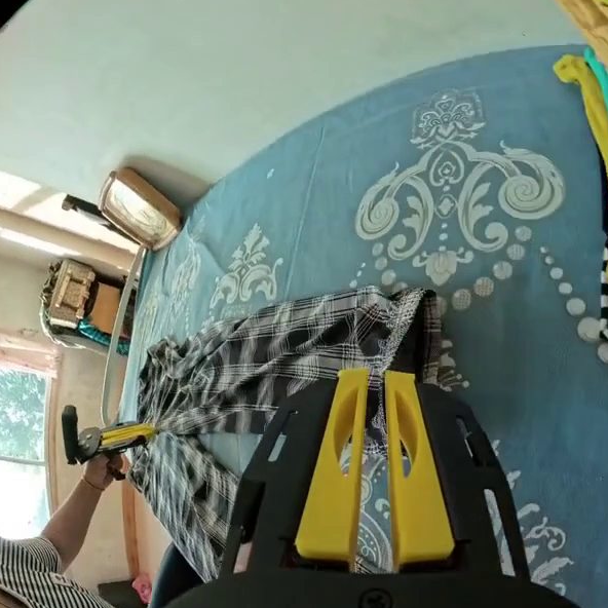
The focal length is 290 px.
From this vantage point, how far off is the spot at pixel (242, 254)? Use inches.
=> Approx. 26.9 inches.
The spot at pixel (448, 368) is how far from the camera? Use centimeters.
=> Approx. 25.3 centimeters.
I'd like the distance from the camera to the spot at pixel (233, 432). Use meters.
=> Approx. 0.492 meters.
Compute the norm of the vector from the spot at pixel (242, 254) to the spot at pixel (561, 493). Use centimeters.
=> Approx. 69.8 centimeters.
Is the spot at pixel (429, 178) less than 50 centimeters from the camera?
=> Yes.
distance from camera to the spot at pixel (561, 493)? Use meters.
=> Approx. 0.132 meters.
